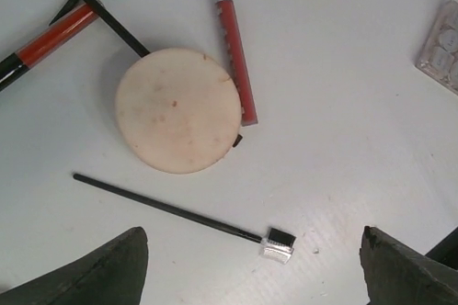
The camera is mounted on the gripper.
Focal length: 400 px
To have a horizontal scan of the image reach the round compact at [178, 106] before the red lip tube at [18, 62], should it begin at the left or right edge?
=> right
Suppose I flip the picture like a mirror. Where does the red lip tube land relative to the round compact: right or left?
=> right
